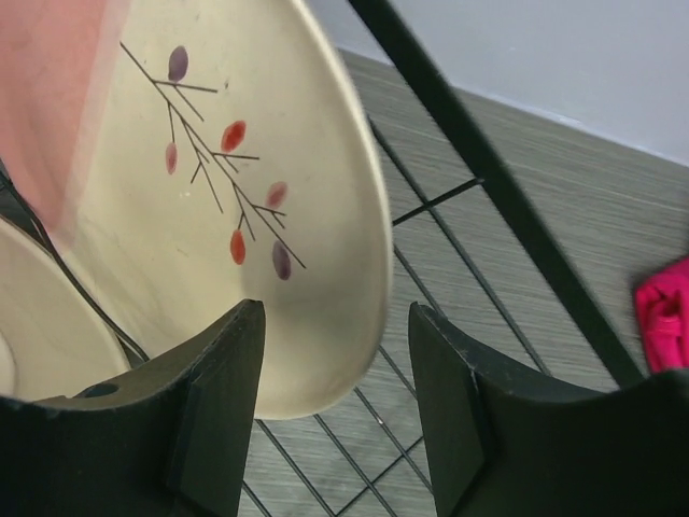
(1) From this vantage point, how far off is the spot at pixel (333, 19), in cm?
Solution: About 26.0 cm.
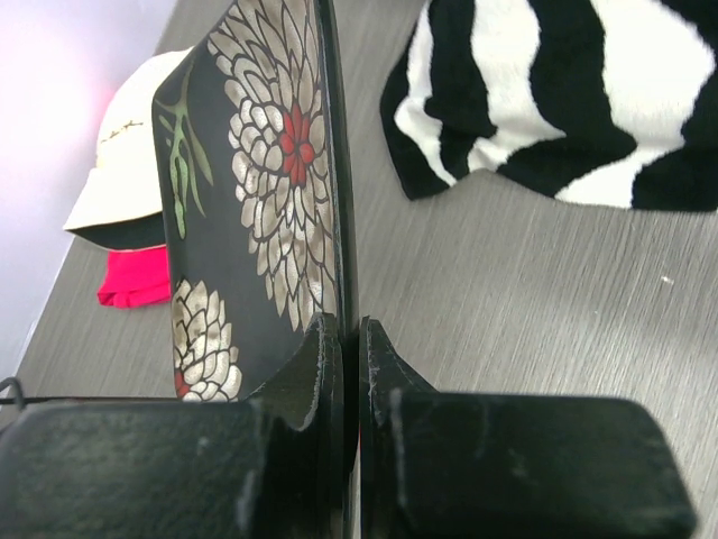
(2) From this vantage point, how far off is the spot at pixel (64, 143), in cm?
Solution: About 49.6 cm.
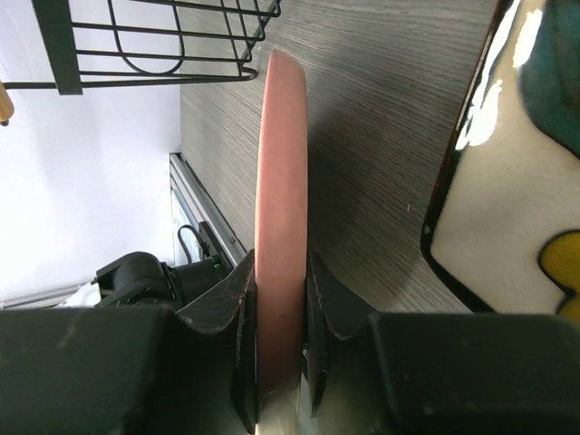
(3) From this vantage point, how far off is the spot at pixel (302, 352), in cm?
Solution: About 10.6 cm.
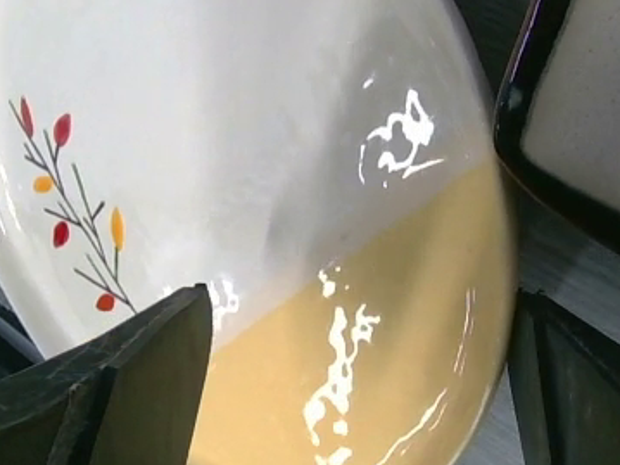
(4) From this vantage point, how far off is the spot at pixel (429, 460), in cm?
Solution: About 16.1 cm.
